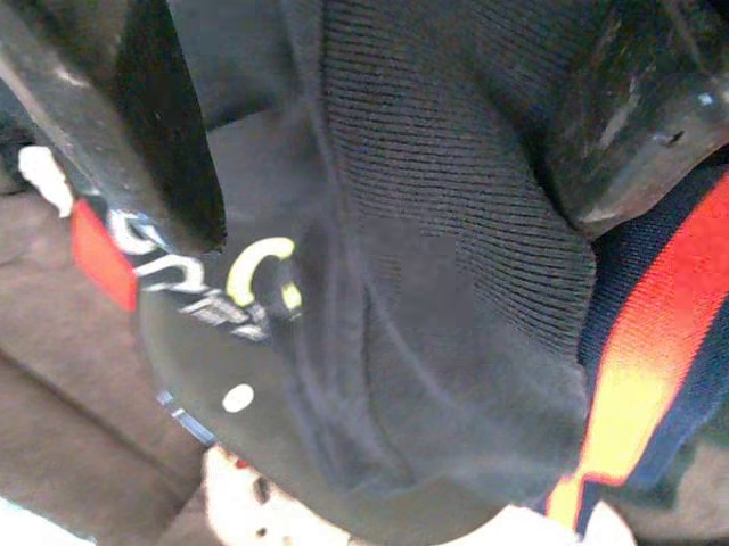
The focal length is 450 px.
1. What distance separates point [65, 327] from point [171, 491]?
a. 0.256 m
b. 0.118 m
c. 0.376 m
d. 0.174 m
c.
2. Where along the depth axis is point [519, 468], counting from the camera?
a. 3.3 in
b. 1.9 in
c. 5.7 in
c.
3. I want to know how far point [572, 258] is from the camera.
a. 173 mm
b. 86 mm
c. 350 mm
b.
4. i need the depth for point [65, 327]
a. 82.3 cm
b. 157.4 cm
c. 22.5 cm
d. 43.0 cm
a.
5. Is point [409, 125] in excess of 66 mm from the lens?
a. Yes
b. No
a.
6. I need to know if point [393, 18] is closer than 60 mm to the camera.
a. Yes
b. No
b.
